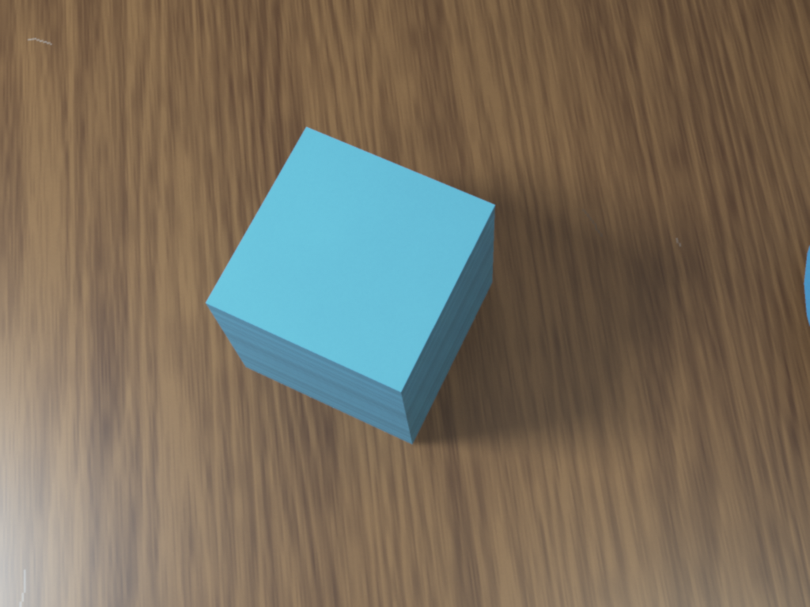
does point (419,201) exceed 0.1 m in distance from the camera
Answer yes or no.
yes
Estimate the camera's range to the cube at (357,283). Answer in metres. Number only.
0.268
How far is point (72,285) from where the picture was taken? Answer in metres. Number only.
0.326
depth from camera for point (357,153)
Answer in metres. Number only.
0.279
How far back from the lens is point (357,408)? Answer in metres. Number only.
0.296
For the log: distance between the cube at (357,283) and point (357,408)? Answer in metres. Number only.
0.042
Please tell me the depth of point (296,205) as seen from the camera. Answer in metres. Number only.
0.275
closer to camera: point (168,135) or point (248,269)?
point (248,269)
